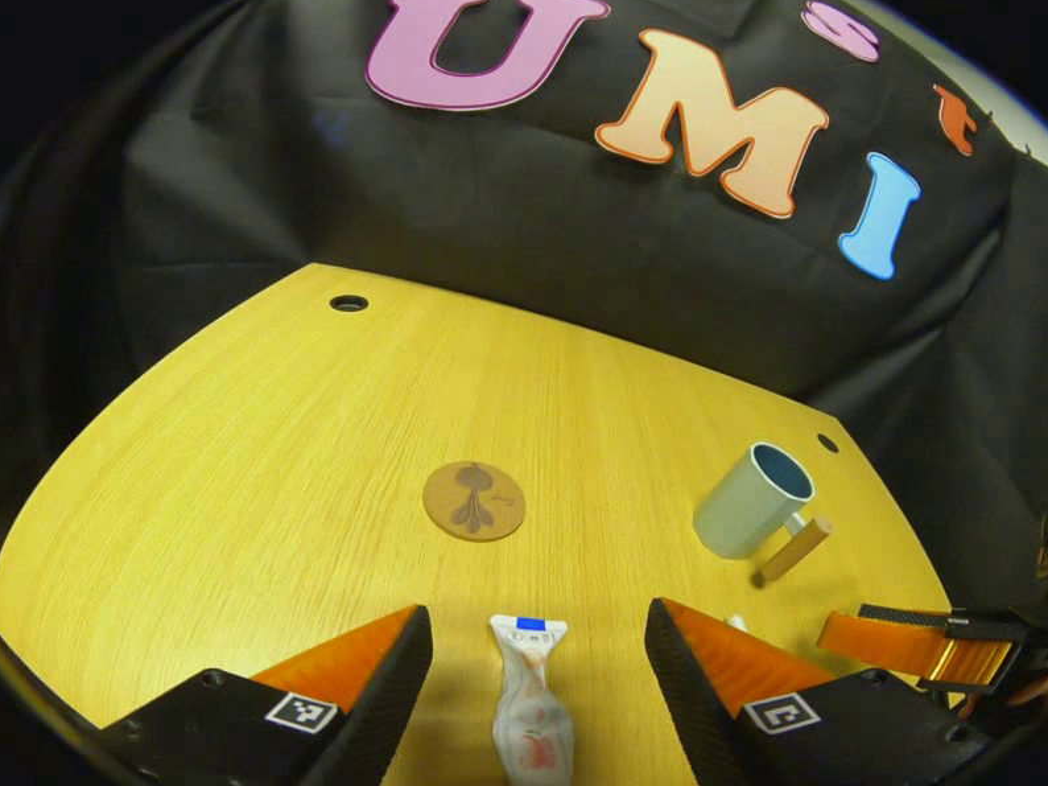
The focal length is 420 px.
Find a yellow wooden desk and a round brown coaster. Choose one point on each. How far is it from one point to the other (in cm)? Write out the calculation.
Yellow wooden desk: at (254, 480), depth ≈ 26.5 cm
Round brown coaster: at (474, 501), depth ≈ 31.9 cm
Difference in the image plane ≈ 16.7 cm
Depth difference = 31.9 - 26.5 = 5.4 cm
Total distance = √(difference in the image plane² + depth difference²) = √(16.7² + 5.4²) = 17.6 cm
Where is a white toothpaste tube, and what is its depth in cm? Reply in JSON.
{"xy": [531, 717], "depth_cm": 18.5}
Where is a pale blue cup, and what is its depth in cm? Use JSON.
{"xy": [753, 501], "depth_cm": 31.0}
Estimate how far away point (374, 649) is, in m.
0.10
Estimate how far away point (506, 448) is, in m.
0.38
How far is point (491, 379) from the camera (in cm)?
46.4
